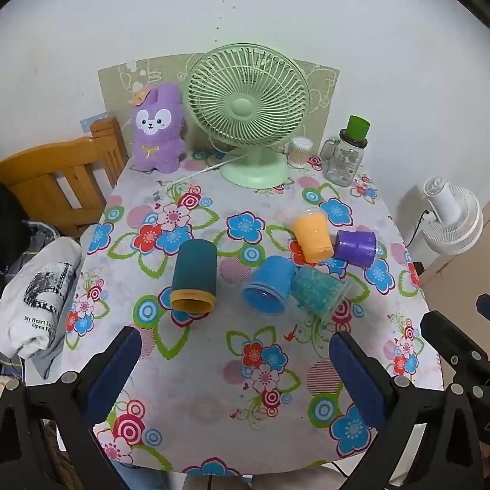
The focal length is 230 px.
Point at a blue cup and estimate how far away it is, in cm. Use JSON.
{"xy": [272, 279], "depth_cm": 32.1}
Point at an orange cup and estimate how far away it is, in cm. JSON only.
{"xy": [310, 223], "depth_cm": 38.7}
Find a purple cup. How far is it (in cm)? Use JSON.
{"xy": [356, 247], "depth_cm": 37.6}
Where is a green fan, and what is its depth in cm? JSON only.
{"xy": [247, 94], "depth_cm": 29.5}
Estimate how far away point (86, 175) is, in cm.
59.3
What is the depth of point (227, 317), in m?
0.36
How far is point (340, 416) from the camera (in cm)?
27.2
